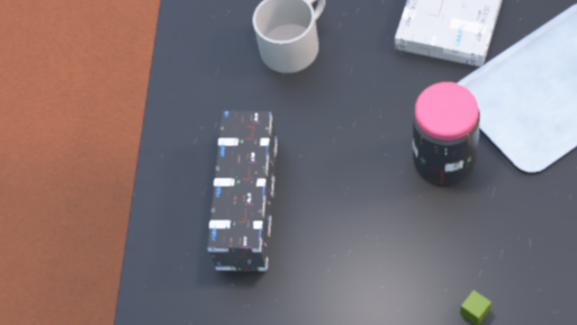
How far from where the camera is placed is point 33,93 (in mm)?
2578

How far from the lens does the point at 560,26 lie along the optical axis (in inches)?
60.40

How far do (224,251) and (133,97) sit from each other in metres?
1.259

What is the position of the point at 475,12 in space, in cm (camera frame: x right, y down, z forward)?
(27.2, -21.8, 152.9)

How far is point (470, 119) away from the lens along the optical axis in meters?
1.323

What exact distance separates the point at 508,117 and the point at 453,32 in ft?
0.496

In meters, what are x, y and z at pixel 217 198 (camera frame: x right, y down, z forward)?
(-0.093, 0.047, 1.375)

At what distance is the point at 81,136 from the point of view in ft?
8.211

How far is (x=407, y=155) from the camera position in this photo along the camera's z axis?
1.461m

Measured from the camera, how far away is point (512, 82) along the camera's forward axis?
149.7cm

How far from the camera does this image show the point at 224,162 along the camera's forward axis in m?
1.400

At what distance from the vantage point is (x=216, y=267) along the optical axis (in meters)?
1.396

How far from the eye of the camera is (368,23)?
5.176ft

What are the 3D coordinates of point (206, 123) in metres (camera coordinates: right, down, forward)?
(-0.119, -0.057, 1.523)
